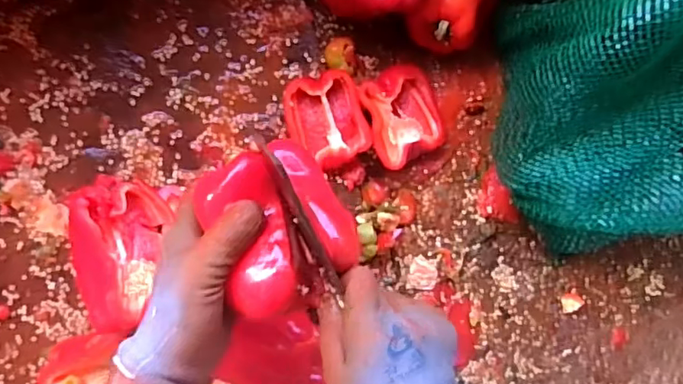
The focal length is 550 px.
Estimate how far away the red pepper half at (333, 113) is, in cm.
53.3
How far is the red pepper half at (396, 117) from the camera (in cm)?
54.8
